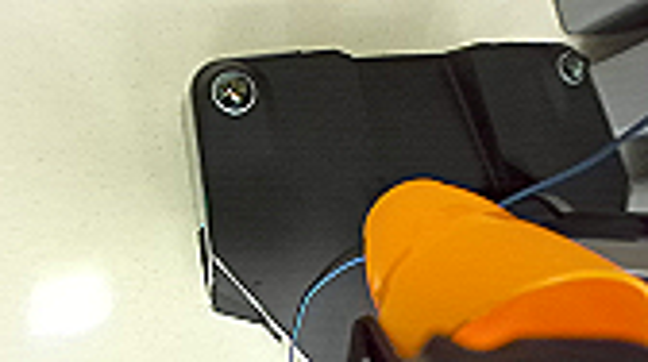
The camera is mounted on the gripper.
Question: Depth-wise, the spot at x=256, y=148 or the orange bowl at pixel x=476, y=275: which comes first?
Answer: The orange bowl at pixel x=476, y=275

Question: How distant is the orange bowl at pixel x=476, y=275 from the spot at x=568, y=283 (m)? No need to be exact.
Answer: 0.04 m

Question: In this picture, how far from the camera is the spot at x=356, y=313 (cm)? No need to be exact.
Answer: 40 cm

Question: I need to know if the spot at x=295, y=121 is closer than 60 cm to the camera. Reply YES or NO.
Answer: YES

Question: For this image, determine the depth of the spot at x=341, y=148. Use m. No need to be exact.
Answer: 0.44 m

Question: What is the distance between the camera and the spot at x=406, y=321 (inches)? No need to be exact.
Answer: 5 in

